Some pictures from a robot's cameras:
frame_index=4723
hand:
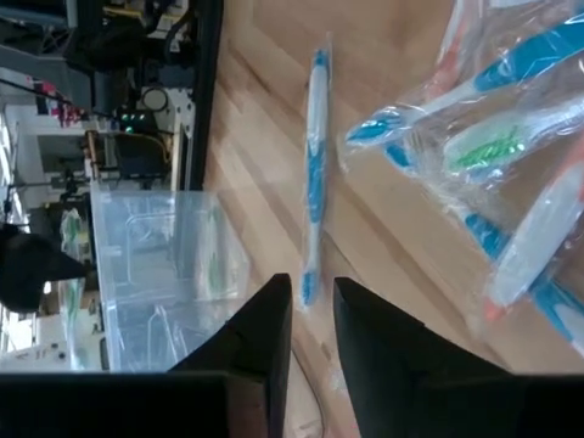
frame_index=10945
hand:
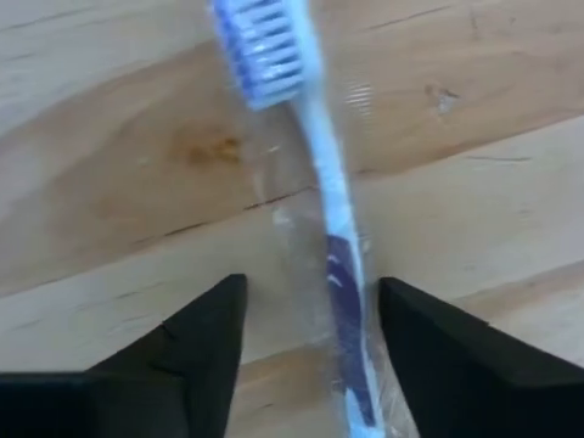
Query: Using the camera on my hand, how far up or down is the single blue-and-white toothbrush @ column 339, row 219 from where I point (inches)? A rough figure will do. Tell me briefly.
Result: Estimate: 1 in up.
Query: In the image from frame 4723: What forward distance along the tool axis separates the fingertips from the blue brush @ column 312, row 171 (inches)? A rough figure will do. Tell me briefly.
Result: Something like 7 in.
